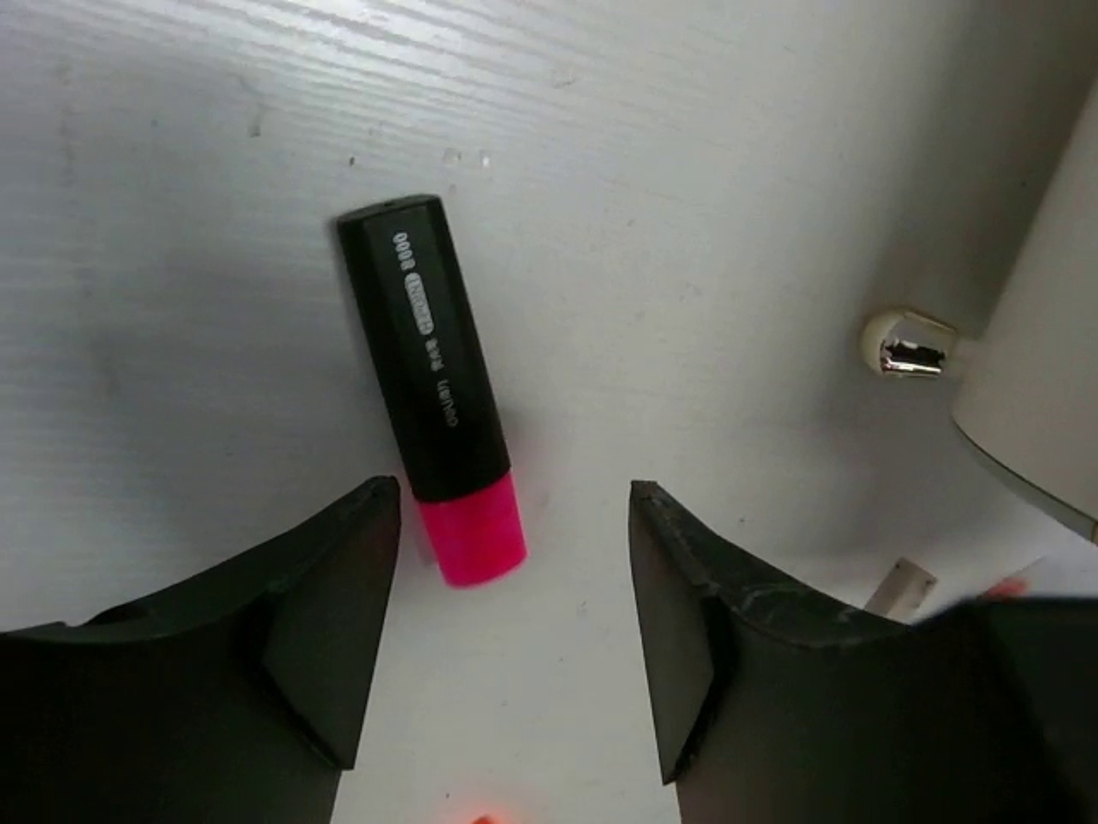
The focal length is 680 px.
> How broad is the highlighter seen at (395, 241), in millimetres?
26 millimetres
